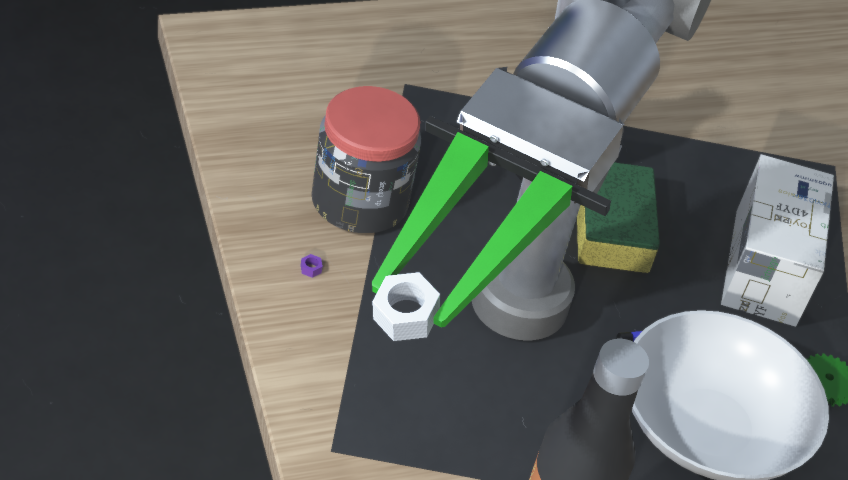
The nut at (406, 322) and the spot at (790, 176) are two feet apart.
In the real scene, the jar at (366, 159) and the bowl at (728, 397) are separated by one foot, point to point.
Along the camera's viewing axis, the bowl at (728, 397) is four feet out.
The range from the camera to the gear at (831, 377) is four feet.
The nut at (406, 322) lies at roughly three feet from the camera.
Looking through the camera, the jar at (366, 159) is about four feet away.
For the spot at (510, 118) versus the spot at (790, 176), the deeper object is the spot at (790, 176).
